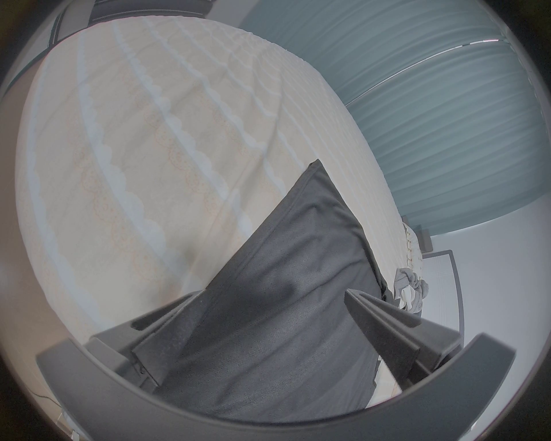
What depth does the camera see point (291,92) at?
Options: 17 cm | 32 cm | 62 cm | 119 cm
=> 32 cm
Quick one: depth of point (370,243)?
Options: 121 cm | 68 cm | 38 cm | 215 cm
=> 38 cm
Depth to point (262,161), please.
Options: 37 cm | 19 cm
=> 19 cm
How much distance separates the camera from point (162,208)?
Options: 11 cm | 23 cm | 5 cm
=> 11 cm
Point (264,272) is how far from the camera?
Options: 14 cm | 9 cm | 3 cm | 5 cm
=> 14 cm
